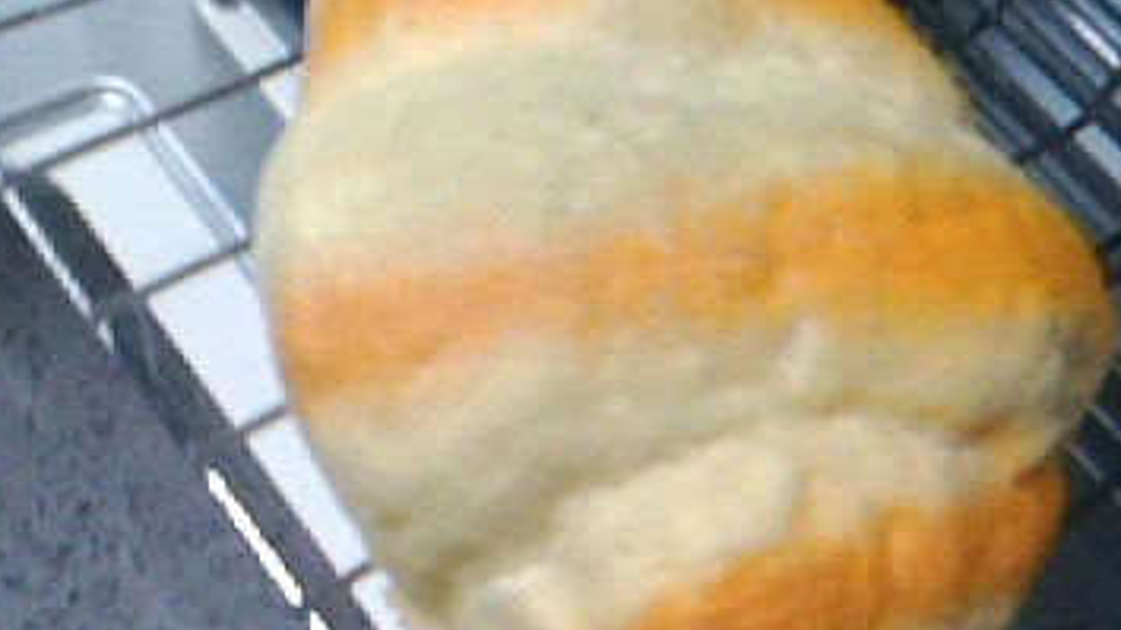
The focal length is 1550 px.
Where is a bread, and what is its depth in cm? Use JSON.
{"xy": [691, 352], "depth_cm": 10.4}
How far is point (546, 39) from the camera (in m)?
0.113
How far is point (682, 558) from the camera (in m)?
0.103
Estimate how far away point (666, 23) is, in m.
0.114
